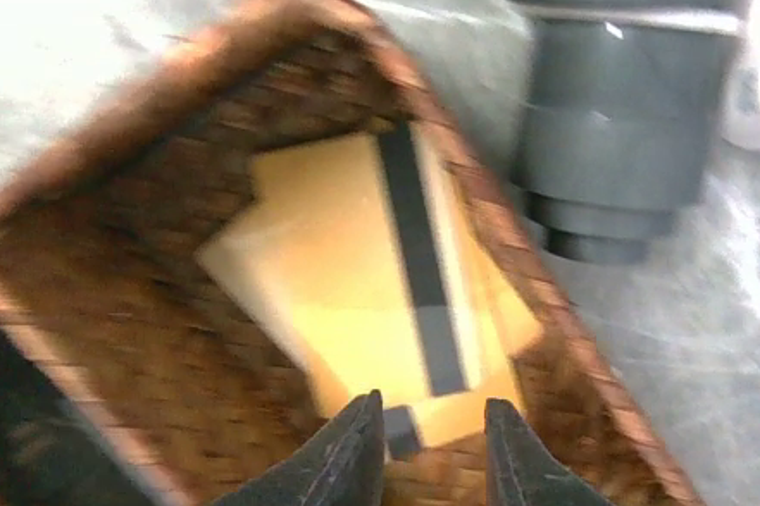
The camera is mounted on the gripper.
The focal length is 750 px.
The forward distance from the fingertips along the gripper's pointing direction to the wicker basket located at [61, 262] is 1.7 in.
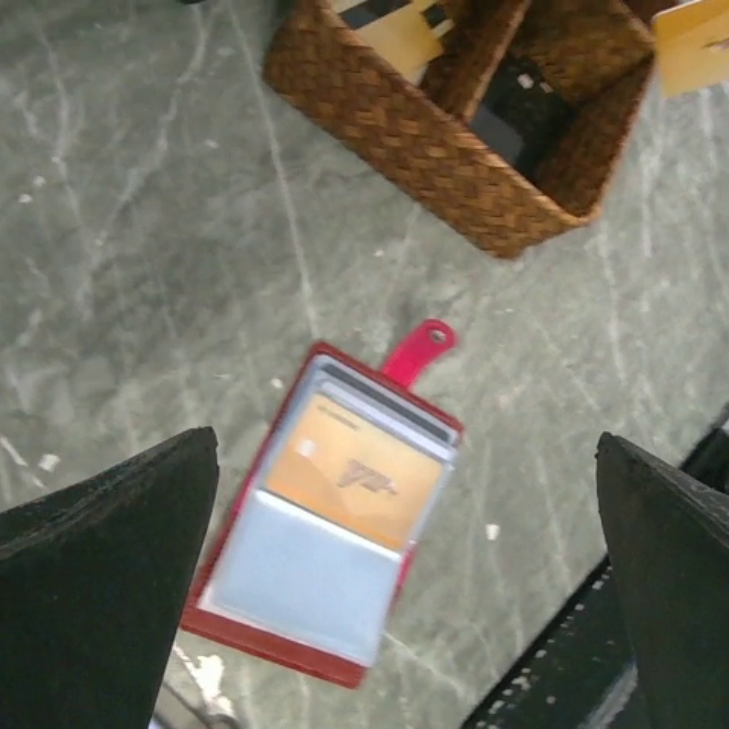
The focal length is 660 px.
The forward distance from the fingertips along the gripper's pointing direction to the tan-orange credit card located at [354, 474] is 3.7 in.
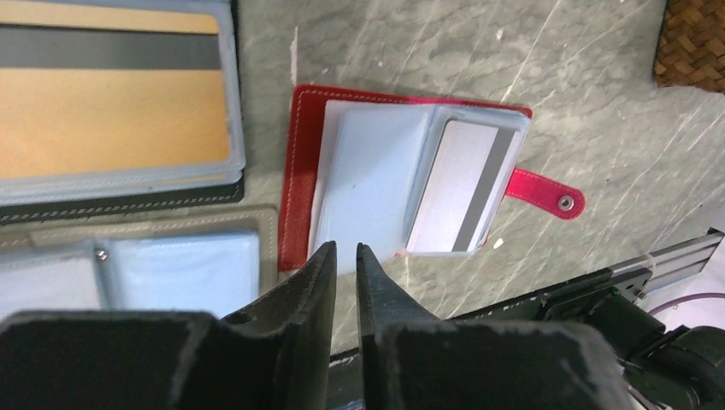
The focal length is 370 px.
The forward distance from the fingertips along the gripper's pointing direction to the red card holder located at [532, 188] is 3.6 in.
